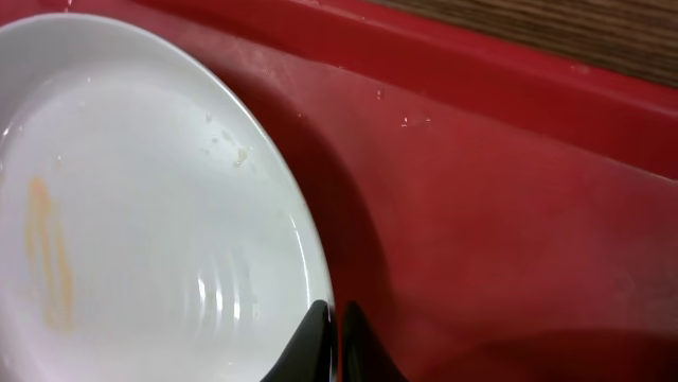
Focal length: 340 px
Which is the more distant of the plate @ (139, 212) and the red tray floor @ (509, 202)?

The plate

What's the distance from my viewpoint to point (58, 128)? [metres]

0.132 m

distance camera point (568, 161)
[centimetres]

9.0 cm

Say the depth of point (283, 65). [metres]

0.108 m

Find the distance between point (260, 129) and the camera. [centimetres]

10.7 cm

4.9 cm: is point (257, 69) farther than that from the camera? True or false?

True

